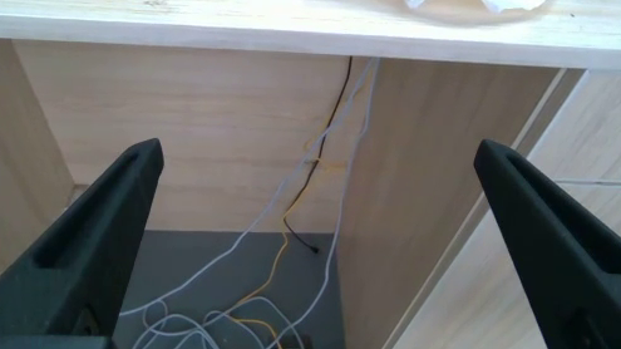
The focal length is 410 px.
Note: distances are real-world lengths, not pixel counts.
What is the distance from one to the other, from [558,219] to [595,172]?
0.371m

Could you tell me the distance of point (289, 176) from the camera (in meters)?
1.075

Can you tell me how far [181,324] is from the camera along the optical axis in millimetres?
1064

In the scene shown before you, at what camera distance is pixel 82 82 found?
0.841 m

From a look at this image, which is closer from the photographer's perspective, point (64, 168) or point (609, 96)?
point (609, 96)

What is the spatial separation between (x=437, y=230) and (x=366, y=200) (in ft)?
1.112

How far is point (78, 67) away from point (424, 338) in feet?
2.724

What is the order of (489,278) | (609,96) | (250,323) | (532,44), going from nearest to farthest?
(532,44)
(609,96)
(489,278)
(250,323)

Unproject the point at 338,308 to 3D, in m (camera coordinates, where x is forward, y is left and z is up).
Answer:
(1.129, -0.074, -0.361)

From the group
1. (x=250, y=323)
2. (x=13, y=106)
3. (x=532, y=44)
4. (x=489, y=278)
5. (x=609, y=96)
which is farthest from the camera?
(x=250, y=323)

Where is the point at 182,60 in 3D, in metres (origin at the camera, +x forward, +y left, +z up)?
(0.827, 0.259, 0.230)

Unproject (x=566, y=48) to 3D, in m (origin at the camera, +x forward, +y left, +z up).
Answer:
(0.303, -0.183, 0.090)

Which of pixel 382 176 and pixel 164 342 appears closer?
pixel 382 176

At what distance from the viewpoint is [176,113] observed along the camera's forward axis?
35.95 inches

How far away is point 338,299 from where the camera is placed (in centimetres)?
114.3

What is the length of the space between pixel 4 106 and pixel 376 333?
84.2 centimetres

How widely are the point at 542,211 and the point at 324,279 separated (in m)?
1.107

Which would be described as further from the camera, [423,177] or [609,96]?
[423,177]

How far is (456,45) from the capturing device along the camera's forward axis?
0.952 feet

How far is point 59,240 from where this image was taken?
0.088m

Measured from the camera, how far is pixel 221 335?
1.057 metres

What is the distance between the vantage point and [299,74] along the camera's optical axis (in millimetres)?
855

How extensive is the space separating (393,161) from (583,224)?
65.7 cm
